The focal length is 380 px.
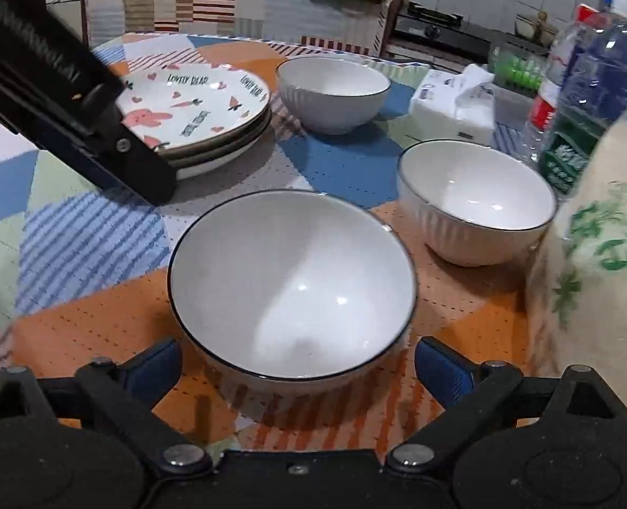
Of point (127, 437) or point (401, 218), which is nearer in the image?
point (127, 437)

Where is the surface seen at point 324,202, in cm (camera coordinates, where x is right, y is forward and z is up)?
(0.7, 22.4, 3.0)

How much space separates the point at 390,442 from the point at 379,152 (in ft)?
0.92

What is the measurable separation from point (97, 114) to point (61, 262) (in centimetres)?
19.6

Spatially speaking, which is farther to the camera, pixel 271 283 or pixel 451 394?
pixel 271 283

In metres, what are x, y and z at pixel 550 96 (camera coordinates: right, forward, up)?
(0.245, 0.323, 0.161)

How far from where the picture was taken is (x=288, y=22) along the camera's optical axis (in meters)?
1.22

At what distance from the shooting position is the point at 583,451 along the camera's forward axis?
1.94 inches

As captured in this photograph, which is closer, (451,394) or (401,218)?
(451,394)

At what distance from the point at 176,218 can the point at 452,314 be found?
212mm

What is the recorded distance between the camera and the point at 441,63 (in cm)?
118.9

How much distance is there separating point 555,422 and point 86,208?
332 millimetres

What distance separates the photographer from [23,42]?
0.222 feet

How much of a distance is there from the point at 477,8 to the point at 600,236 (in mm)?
1681

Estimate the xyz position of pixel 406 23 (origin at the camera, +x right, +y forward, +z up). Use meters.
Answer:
(0.341, 1.199, 0.827)

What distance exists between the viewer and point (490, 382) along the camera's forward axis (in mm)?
81

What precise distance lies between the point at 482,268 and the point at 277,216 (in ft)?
0.53

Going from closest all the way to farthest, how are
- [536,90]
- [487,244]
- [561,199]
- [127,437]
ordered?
[127,437] < [487,244] < [561,199] < [536,90]

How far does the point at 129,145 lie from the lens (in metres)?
0.12

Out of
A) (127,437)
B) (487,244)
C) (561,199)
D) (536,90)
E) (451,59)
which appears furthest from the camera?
(451,59)

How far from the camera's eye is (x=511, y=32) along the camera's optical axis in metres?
1.34

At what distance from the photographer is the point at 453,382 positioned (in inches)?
4.13

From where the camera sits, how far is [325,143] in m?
0.38
